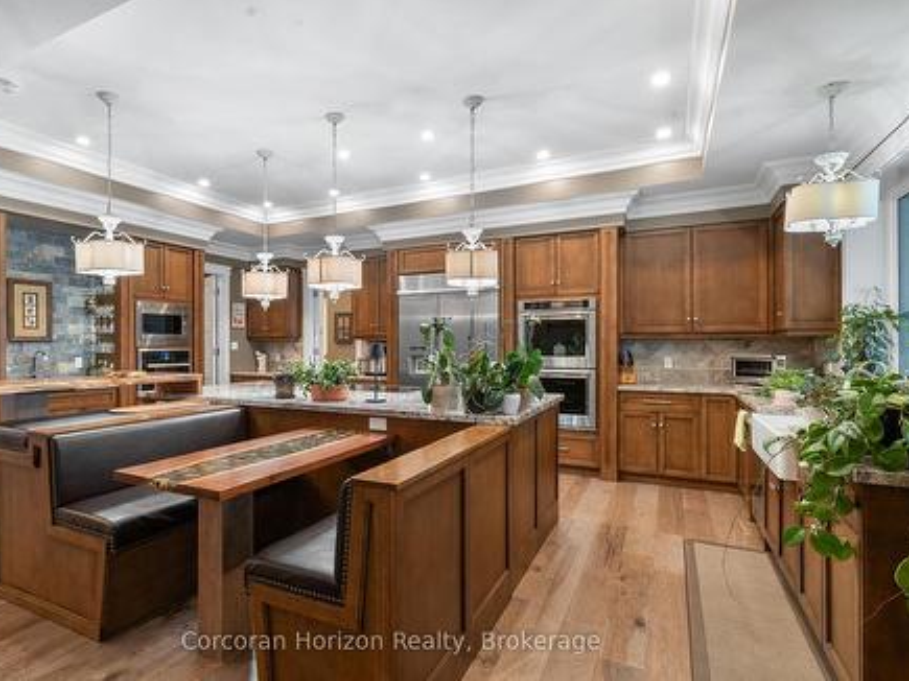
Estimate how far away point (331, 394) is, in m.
3.355
